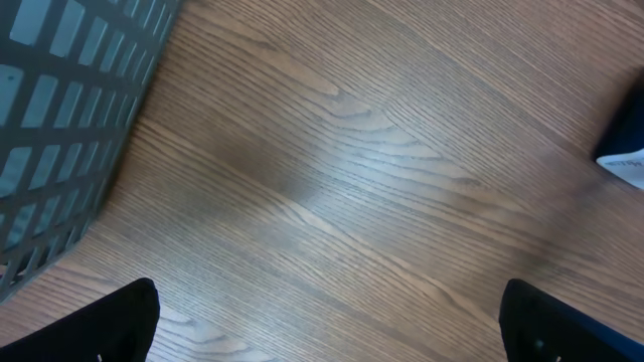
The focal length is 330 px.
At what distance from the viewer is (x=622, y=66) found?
1.183ft

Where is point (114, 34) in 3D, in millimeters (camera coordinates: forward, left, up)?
(194, 125, 88)

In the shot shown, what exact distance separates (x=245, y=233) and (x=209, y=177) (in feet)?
0.220

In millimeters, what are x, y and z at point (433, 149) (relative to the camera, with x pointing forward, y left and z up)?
(347, -117, 34)

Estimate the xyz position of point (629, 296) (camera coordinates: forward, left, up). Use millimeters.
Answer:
(401, -379, -142)

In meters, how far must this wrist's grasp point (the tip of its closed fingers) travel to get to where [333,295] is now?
0.274

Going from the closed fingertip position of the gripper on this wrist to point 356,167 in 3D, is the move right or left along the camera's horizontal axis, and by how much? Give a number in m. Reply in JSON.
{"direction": "right", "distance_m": 0.036}

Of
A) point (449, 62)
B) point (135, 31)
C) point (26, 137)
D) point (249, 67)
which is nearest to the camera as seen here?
point (26, 137)

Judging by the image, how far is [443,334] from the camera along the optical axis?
0.377 metres

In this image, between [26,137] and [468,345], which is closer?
[26,137]

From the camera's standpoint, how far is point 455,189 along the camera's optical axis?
1.168ft

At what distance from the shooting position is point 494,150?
0.356 meters

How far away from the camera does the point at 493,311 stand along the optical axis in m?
0.381

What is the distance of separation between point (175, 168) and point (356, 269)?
0.701 ft

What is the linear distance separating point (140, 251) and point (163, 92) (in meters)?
0.160

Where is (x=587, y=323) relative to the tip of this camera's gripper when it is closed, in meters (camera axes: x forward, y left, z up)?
(-0.028, -0.056, 0.004)

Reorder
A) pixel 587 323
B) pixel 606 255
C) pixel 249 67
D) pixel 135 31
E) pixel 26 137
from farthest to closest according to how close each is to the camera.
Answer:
pixel 606 255
pixel 249 67
pixel 135 31
pixel 26 137
pixel 587 323

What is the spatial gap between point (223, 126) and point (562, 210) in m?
0.389

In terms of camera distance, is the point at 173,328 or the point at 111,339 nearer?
the point at 111,339

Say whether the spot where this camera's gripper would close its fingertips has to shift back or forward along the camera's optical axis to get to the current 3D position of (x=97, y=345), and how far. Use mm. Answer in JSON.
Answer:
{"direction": "back", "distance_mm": 25}

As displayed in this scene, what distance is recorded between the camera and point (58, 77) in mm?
159

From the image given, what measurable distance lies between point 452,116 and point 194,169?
0.271m

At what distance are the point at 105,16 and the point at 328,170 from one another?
0.218 metres

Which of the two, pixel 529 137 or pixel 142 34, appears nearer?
pixel 142 34

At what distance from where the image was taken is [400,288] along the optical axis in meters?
0.363

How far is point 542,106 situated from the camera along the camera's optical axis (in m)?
0.356

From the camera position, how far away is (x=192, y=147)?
0.318 metres
